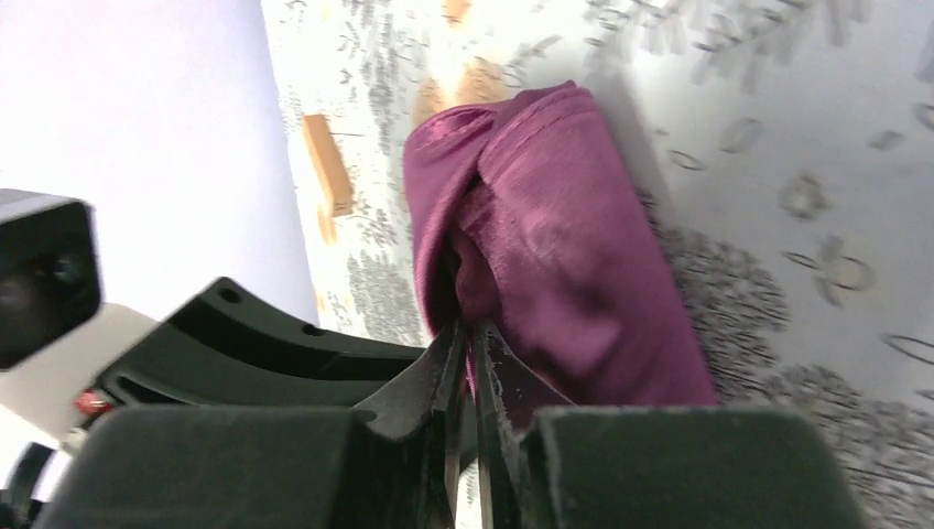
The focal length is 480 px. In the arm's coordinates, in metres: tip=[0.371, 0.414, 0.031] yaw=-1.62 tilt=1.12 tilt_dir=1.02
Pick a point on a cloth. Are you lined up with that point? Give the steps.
Cloth: pixel (517, 181)
Where the gripper would land if lowered straight down: (534, 309)
Error right in the image: about 0.020 m (measured parallel to the ground, though from here the point appears left of the landing spot)
Error up in the image: about 0.050 m
Image right, in the arm's axes = (cos(yaw), sin(yaw)) = (cos(-1.62), sin(-1.62)) = (-0.049, -0.999)
Image up, in the arm's axes = (-sin(yaw), cos(yaw)) = (0.999, -0.049)
Move = error right * image right + error up * image up = 0.020 * (-0.049, -0.999) + 0.050 * (0.999, -0.049) = (0.049, -0.022) m
Target = tip + move = (0.371, 0.414) + (0.049, -0.022) = (0.420, 0.392) m
Distance to move = sqrt(0.049^2 + (-0.022)^2) = 0.054 m
Lined up (within 0.02 m)? 0.054 >= 0.02, so no
